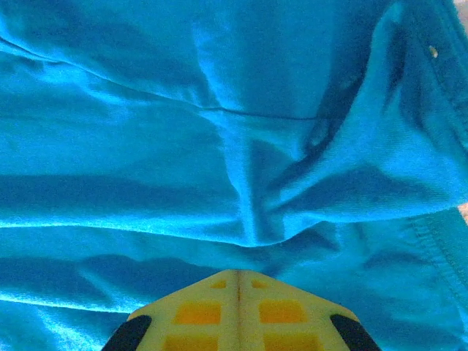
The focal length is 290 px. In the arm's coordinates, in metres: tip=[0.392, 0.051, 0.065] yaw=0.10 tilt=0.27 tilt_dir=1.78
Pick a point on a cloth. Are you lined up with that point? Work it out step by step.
Cloth: at (187, 140)
Going straight down, the gripper lands at: (241, 238)
Gap right in the picture ≈ -0.024 m
Gap up in the picture ≈ 0.044 m
Picture right, in the arm's axes = (cos(yaw), sin(yaw)) = (cos(0.10), sin(0.10)) = (0.995, 0.100)
Picture up, in the arm's axes = (-sin(yaw), cos(yaw)) = (-0.100, 0.995)
Move = gap right × picture right + gap up × picture up = -0.024 × (0.995, 0.100) + 0.044 × (-0.100, 0.995) = (-0.028, 0.041) m
New position = tip + move = (0.392, 0.051) + (-0.028, 0.041) = (0.364, 0.092) m
Length of the move = √((-0.028)² + 0.041²) = 0.050 m
Lined up (within 0.02 m)? 0.050 ≥ 0.02, so no
